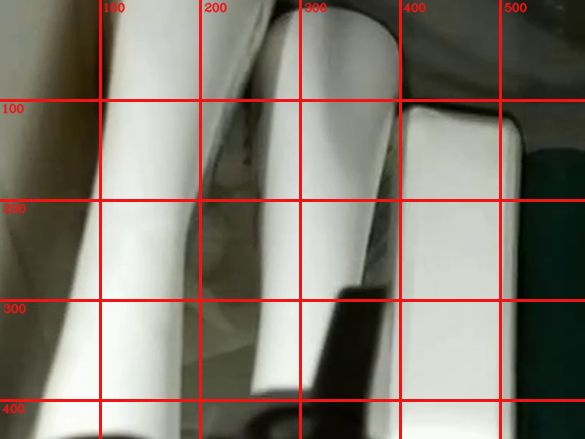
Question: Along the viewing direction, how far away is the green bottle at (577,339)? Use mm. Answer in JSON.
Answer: {"answer_mm": 363}

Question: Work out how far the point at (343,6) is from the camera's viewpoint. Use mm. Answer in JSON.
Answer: {"answer_mm": 341}

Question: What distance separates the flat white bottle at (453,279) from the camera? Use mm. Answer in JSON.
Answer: {"answer_mm": 355}

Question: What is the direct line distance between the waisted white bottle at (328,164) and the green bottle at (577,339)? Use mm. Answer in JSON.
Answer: {"answer_mm": 113}

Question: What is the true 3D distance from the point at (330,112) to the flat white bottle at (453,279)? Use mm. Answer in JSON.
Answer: {"answer_mm": 72}

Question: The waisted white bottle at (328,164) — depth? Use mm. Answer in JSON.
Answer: {"answer_mm": 323}

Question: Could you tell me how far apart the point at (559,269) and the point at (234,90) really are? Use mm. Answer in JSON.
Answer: {"answer_mm": 142}

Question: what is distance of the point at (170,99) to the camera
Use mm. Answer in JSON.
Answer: {"answer_mm": 264}

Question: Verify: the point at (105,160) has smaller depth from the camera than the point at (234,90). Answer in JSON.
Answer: {"answer": true}

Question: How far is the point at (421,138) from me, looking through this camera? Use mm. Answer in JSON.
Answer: {"answer_mm": 375}

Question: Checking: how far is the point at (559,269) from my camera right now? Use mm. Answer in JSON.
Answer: {"answer_mm": 376}

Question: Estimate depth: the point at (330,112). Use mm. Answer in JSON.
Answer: {"answer_mm": 332}

